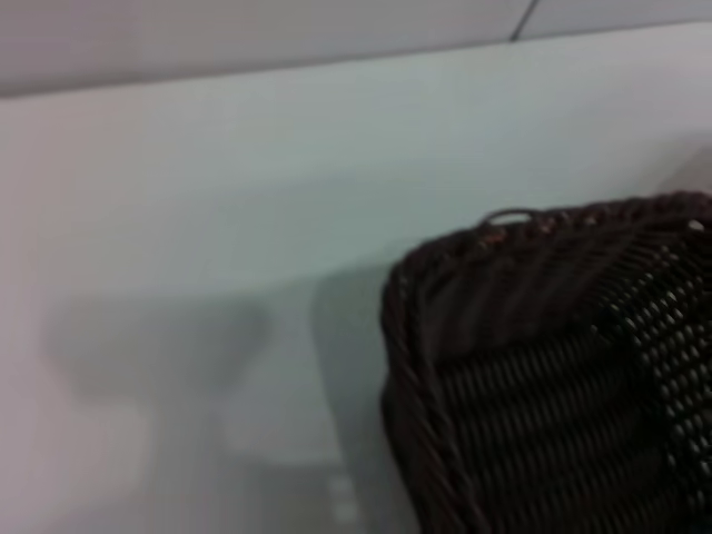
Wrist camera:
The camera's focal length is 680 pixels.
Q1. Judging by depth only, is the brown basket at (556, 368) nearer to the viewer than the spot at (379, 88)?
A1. Yes

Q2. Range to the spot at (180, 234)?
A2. Looks like 40.4 cm.

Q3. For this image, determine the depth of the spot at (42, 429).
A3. Somewhere near 34.5 cm.

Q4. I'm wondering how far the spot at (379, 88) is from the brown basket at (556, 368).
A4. Around 22.8 cm.

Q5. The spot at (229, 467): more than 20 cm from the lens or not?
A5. Yes

